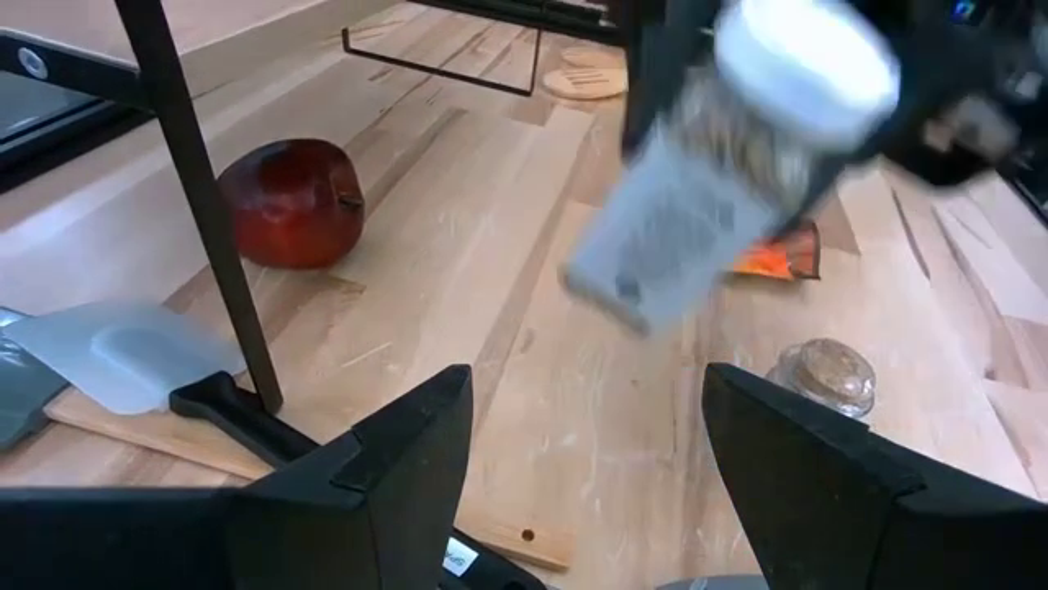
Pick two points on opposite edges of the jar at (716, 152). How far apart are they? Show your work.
True span: about 4.3 cm
Edges: (661, 118), (801, 204)
Apparent span = sqrt((801 - 661)^2 + (204 - 118)^2) = 164 px
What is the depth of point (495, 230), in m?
0.350
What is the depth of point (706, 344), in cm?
29.7
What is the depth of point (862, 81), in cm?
12.0
